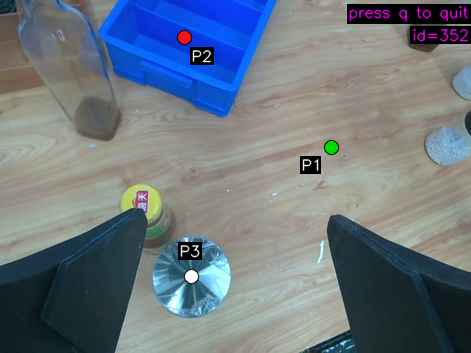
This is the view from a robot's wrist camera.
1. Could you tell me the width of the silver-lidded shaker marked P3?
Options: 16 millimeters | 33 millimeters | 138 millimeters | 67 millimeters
67 millimeters
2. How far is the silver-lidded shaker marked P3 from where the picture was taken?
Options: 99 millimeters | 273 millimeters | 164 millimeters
273 millimeters
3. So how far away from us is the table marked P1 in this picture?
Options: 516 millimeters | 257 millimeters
516 millimeters
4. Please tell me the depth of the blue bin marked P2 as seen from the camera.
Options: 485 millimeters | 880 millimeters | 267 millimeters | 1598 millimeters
485 millimeters
